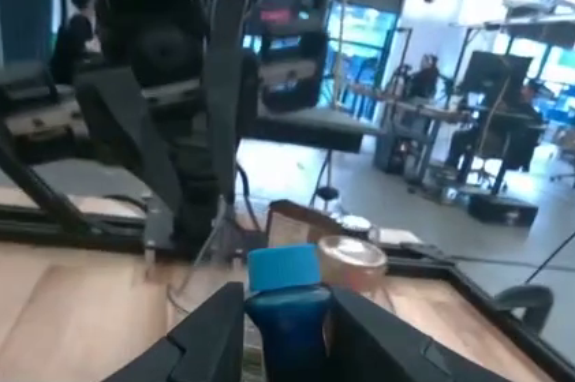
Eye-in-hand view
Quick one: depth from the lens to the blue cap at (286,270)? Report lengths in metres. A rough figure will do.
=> 0.10
